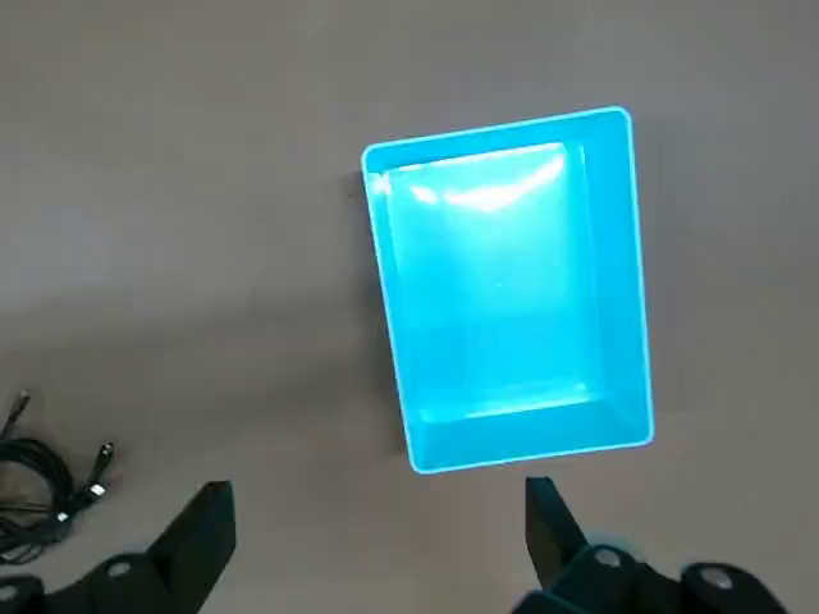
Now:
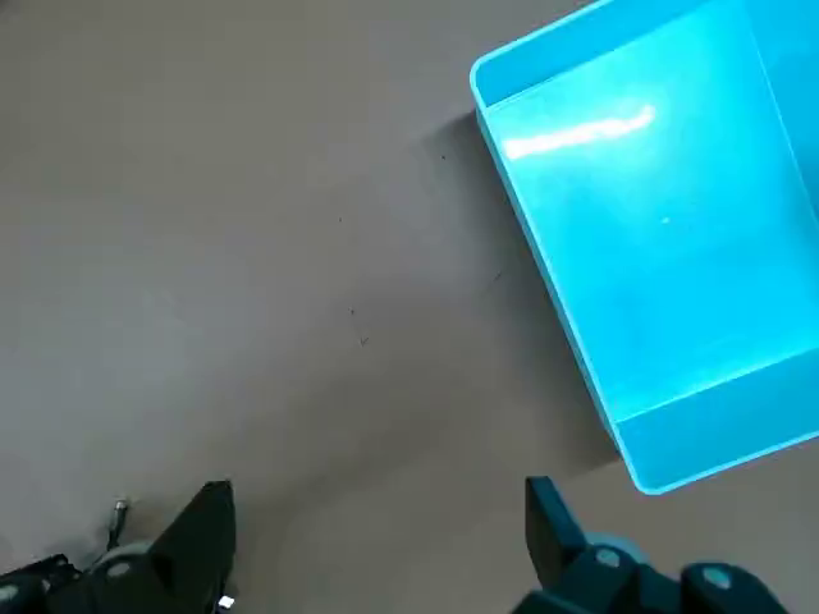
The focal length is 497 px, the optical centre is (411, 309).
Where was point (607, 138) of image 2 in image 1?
[466, 214]
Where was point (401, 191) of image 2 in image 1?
[307, 211]
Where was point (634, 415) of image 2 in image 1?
[436, 420]
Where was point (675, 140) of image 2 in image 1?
[514, 228]
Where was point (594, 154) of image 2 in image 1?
[455, 223]
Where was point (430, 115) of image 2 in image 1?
[342, 161]
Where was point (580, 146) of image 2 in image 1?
[446, 214]
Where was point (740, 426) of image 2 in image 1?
[497, 442]
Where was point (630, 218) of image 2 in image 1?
[470, 276]
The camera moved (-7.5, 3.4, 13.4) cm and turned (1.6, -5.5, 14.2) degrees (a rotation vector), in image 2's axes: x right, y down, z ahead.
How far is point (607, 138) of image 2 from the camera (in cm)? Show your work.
Match in image 1: (466, 214)
Lens distortion: small
Corrected for the turn = (466, 214) rotated by (-1.6, 5.5, -14.2) degrees = (490, 210)
Parallax in x = 490 − 607 = -117 px
Pixels from centre = 490 − 411 = 79 px
Depth = (focal length × move right − pixels from centre × move ahead) ÷ parallax = (497 × (-7.5) − 79 × 13.4) ÷ (-117) = (-3727.5 − 1058.6) ÷ (-117) = -4786.1 ÷ (-117) = 40.9 cm
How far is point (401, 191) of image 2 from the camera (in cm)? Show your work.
Match in image 1: (307, 211)
Lens distortion: small
Corrected for the turn = (307, 211) rotated by (-1.6, 5.5, -14.2) degrees = (337, 249)
Parallax in x = 337 − 401 = -64 px
Pixels from centre = 337 − 411 = -74 px
Depth = (focal length × move right − pixels from centre × move ahead) ÷ parallax = (497 × (-7.5) − (-74) × 13.4) ÷ (-64) = (-3727.5 − (-991.6)) ÷ (-64) = -2735.9 ÷ (-64) = 42.7 cm
